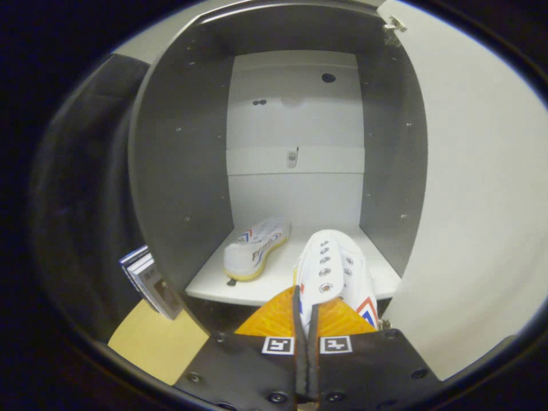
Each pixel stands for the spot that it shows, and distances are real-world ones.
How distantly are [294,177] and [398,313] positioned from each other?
0.401 meters

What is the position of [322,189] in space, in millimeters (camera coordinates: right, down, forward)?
(120, -46, 459)

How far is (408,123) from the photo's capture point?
7.60 inches

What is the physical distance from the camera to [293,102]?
40.8 cm

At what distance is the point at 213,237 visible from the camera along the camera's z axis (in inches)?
15.28

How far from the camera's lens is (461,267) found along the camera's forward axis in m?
0.092

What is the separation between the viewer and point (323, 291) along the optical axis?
0.381ft

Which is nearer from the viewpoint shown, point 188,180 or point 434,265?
point 434,265

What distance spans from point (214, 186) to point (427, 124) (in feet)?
1.330

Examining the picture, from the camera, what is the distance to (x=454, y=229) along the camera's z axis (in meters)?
0.110

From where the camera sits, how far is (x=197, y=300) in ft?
0.901

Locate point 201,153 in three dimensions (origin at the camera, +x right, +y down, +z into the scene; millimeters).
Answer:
(-145, -116, 336)

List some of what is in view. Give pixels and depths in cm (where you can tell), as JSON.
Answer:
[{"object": "hinge", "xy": [393, 27]}, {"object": "shoe cabinet", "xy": [182, 170], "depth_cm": 27.8}]

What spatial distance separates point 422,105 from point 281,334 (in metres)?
0.296

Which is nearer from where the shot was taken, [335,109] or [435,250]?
[435,250]

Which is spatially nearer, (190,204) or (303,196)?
(190,204)

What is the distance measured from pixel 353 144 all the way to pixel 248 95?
12.41 inches

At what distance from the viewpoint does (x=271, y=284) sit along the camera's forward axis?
0.864ft
